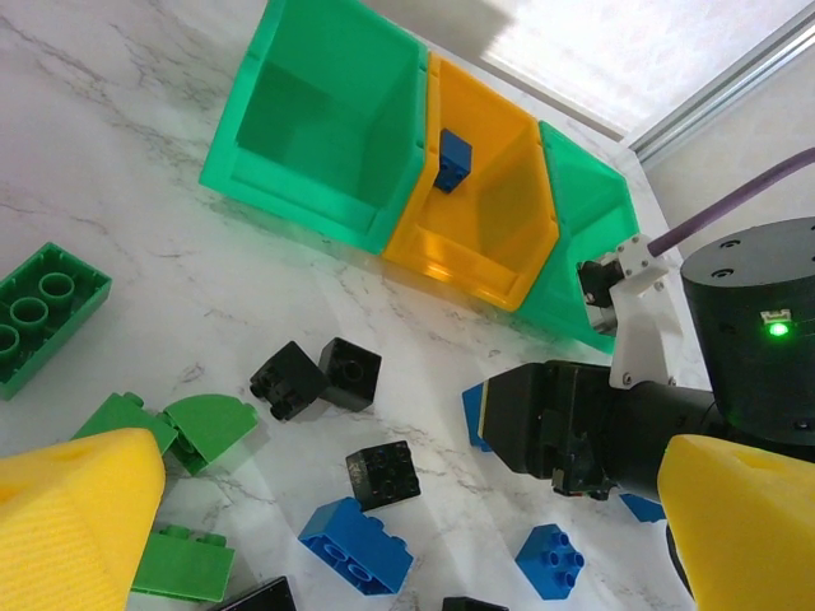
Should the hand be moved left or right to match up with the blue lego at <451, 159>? right
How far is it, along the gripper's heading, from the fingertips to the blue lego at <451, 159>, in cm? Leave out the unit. 35.8
